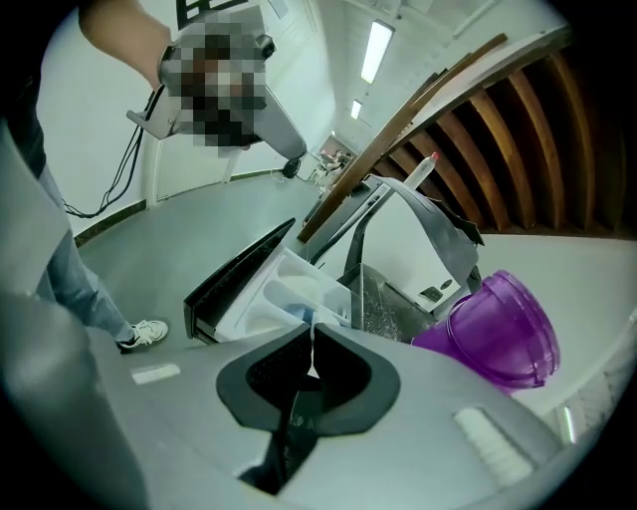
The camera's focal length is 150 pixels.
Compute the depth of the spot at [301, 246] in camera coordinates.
roughly 1718 millimeters

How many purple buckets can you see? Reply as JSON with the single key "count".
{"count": 1}

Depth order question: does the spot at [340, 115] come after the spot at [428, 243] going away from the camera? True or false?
true

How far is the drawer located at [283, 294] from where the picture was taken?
roughly 195 millimeters

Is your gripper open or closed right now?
Closed, or very nearly so

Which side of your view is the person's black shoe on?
The left, but the shoe is white.

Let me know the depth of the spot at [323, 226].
roughly 909 millimeters

